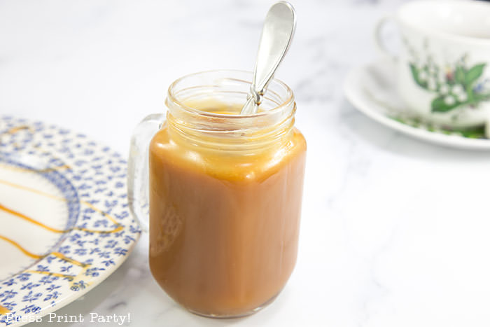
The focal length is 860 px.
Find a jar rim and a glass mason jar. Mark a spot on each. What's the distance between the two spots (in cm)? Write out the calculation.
Jar rim: pixel (225, 115), depth ≈ 43.8 cm
Glass mason jar: pixel (220, 192), depth ≈ 44.2 cm
Gap across the image ≈ 3.9 cm
Depth gap = 44.2 - 43.8 = 0.4 cm
Straight-line distance = √(gap across the image² + depth gap²) = √(3.9² + 0.4²) = 3.9 cm
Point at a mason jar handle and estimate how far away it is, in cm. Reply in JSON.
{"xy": [141, 168], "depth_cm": 51.3}
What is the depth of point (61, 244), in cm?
51.4
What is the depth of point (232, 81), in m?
0.50
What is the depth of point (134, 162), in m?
0.51
